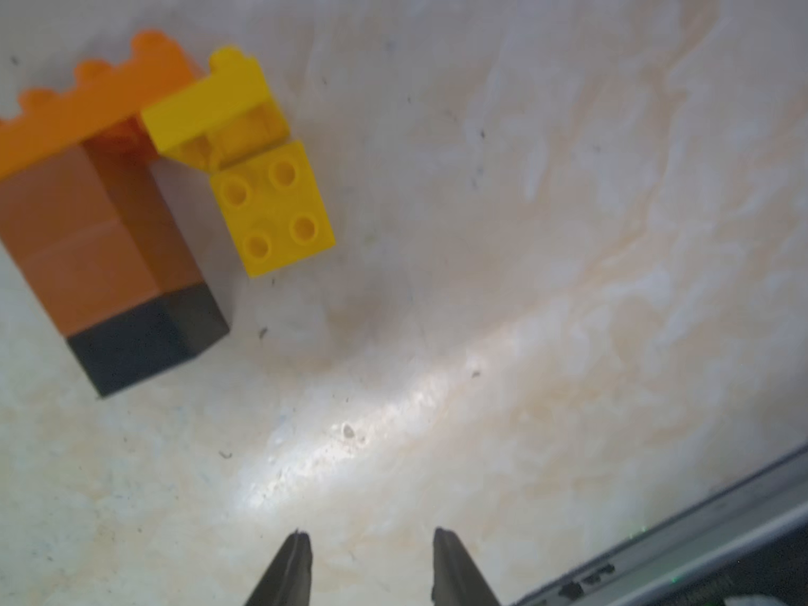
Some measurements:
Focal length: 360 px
Between the yellow brick @ x=266, y=190 and the long orange lego brick @ x=58, y=120, how far is it in cm? -> 5cm
I'm about to grab the yellow brick @ x=266, y=190. How wide is it in cm? -> 3cm
